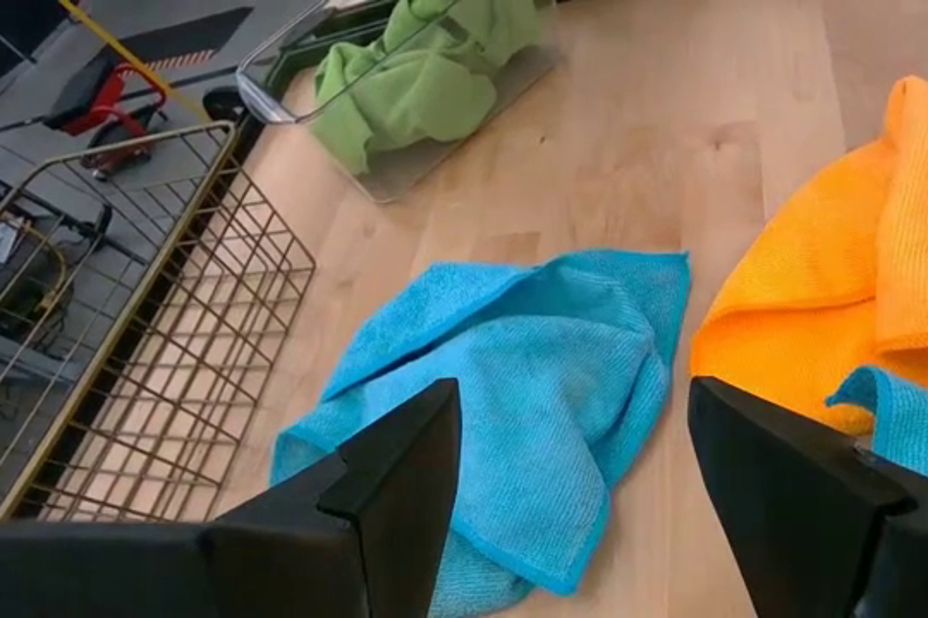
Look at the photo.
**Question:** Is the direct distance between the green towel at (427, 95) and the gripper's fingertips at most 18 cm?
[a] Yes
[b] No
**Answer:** [b] No

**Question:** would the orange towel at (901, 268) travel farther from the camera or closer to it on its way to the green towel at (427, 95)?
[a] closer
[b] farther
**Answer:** [b] farther

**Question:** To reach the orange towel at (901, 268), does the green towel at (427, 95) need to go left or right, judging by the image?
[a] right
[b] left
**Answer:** [a] right

